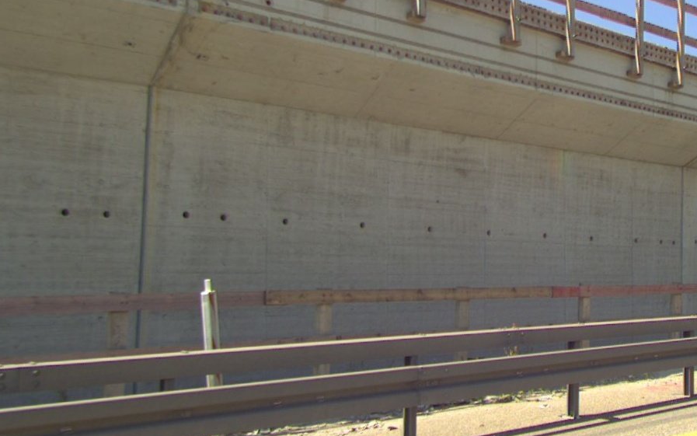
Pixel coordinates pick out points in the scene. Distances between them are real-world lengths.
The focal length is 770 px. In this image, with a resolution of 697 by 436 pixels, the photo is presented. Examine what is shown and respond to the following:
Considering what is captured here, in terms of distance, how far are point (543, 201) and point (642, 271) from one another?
9.00 ft

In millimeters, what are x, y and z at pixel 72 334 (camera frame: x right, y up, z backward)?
(-2785, -1167, -8502)

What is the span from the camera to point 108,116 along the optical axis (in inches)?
348

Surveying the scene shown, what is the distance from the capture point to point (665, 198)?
541 inches

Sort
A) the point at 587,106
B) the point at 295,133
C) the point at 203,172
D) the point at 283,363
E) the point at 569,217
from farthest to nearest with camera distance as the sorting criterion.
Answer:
the point at 569,217
the point at 587,106
the point at 295,133
the point at 203,172
the point at 283,363

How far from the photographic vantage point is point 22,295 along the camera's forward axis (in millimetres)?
8312

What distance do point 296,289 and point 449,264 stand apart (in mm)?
3558

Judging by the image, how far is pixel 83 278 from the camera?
339 inches

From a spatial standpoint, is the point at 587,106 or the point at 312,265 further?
the point at 587,106

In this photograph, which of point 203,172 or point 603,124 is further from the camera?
point 603,124

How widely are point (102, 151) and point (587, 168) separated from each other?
25.1ft

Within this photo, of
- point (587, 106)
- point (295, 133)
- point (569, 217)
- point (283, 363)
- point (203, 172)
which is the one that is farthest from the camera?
point (569, 217)

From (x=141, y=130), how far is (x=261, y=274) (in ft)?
6.76

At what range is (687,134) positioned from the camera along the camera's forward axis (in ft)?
42.8

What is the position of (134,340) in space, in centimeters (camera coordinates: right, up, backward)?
(-226, -128, -880)

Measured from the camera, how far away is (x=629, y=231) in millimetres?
13186

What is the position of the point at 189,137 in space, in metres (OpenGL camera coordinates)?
(-1.76, 0.87, -9.25)

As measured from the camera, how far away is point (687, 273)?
14.0m

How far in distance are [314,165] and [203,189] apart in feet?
4.79

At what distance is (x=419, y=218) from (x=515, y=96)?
2.16 meters

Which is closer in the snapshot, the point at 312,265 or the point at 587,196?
the point at 312,265

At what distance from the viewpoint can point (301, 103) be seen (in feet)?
32.7

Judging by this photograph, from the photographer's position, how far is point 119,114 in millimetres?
8885
